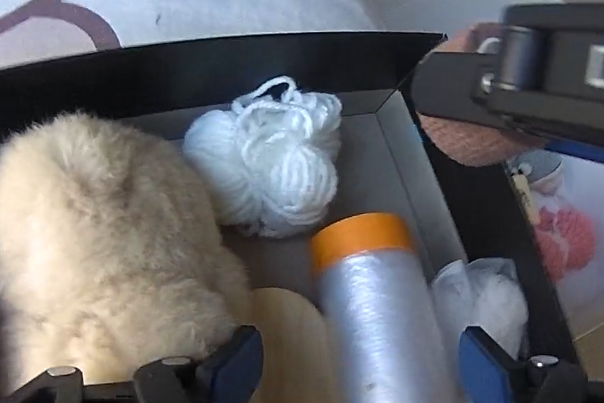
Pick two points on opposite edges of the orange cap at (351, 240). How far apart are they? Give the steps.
Actual span ~ 4.0 cm
Endpoints: (311, 251), (407, 227)
Span in the image = sqrt((407 - 311)**2 + (251 - 227)**2) = 99 px
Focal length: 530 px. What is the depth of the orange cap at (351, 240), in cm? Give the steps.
Depth = focal length * actual span / span in the image = 530 * 4.0 / 99 = 21.4 cm
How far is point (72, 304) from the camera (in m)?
0.119
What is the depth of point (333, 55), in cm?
20.8
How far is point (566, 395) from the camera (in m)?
0.085
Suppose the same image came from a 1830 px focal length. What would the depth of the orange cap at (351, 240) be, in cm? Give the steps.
Depth = focal length * actual span / span in the image = 1830 * 4.0 / 99 = 73.9 cm
